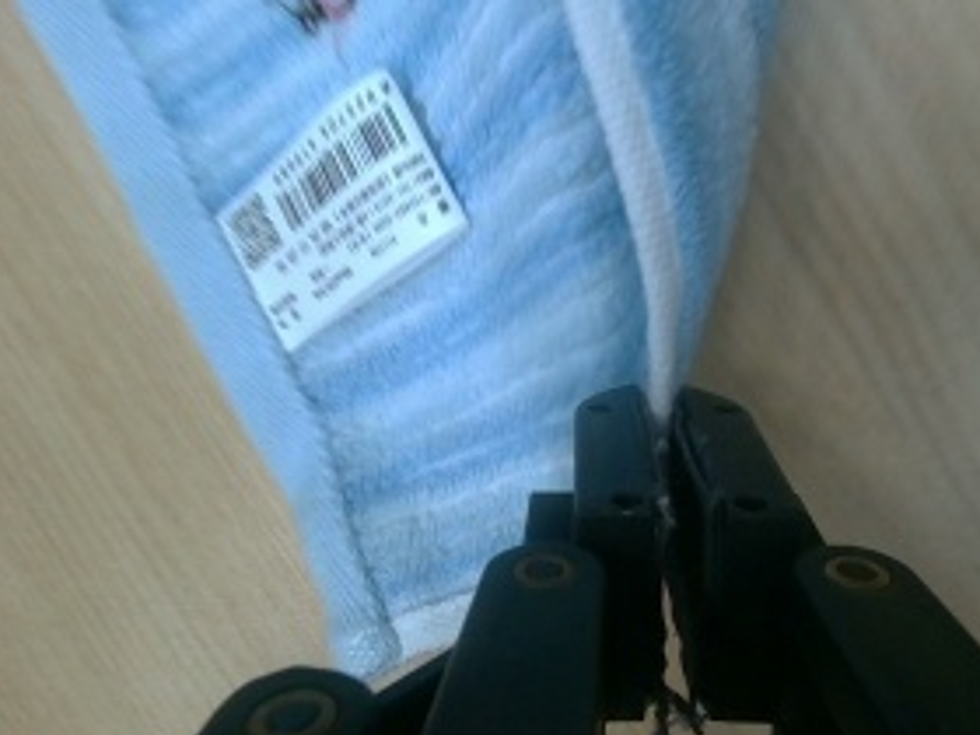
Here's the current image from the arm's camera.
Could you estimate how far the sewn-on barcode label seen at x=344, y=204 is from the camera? 0.130 m
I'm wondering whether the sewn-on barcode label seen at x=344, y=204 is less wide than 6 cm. yes
